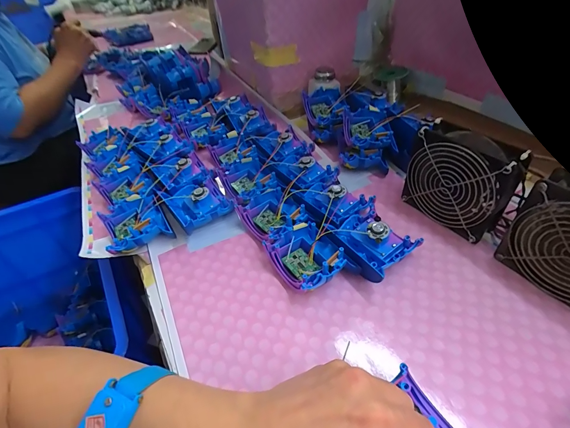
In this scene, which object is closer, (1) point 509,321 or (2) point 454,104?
(1) point 509,321

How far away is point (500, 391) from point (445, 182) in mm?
229

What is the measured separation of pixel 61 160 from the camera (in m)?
1.083

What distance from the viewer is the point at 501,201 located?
0.361 metres

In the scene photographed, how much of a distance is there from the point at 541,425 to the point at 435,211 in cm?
24.4

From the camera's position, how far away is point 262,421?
17.8cm

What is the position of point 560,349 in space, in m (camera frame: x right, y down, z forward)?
(0.265, 0.130, 0.300)

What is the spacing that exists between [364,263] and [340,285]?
39mm

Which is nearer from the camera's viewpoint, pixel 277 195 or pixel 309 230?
pixel 309 230

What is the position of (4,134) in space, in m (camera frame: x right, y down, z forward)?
(-0.701, -0.199, 0.778)

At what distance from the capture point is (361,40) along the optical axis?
661mm

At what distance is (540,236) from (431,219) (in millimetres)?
127

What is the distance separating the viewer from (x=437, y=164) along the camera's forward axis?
1.286 feet

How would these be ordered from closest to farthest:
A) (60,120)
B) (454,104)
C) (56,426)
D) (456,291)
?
(56,426)
(456,291)
(454,104)
(60,120)

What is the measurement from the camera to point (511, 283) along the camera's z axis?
35.6 cm

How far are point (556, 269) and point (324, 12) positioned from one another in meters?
0.536

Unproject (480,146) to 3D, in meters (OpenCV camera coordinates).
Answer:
(0.228, -0.078, 0.361)

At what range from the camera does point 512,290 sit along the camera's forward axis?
13.74 inches

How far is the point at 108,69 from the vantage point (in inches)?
37.40

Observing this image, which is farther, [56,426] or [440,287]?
[440,287]

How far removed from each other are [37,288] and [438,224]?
90.0cm

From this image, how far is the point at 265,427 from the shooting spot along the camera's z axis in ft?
0.573

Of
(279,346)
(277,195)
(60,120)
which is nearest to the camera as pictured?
(279,346)
